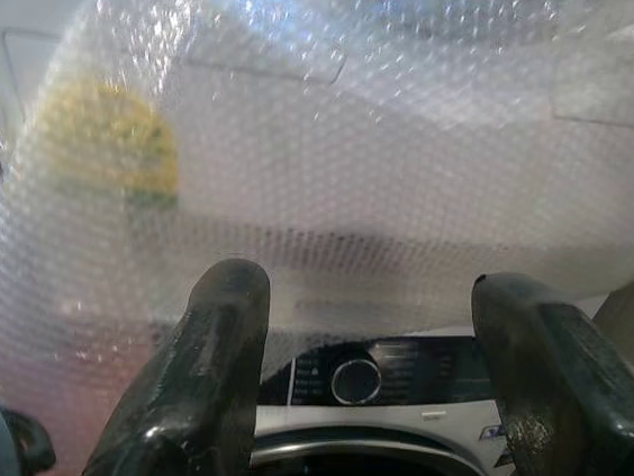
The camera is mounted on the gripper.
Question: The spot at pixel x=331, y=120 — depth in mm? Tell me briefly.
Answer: Maybe 266mm.

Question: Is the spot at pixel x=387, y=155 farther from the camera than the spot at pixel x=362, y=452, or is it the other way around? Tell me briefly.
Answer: Probably the spot at pixel x=362, y=452.

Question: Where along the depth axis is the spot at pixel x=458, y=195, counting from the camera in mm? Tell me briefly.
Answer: Maybe 305mm.

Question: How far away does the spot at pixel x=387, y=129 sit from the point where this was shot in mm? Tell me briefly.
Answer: 272mm or so.

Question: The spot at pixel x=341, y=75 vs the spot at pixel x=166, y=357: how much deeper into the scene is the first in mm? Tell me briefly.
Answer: Depth difference is 191mm.

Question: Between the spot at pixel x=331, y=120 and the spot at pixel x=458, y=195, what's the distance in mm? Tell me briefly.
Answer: I get 104mm.

